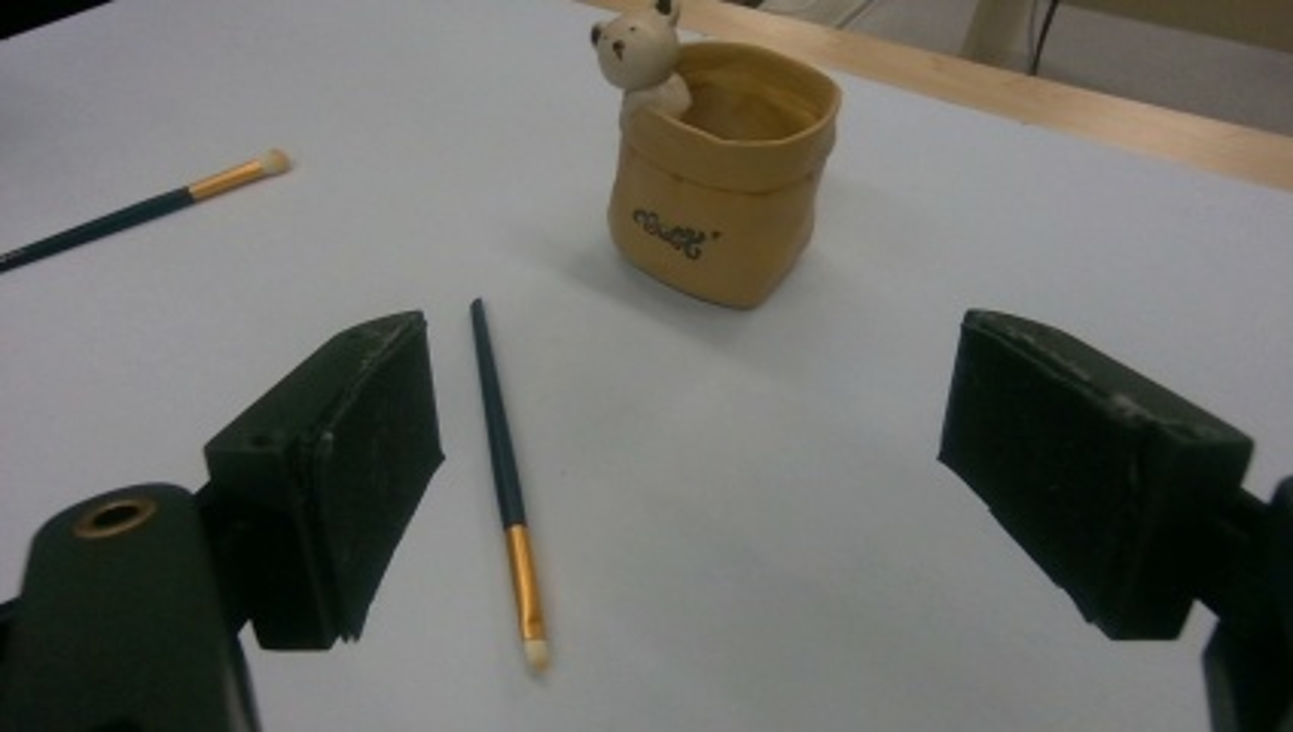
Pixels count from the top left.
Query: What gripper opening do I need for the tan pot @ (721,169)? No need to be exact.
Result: About 7 centimetres.
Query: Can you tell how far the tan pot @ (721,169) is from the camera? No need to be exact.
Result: About 22 centimetres.
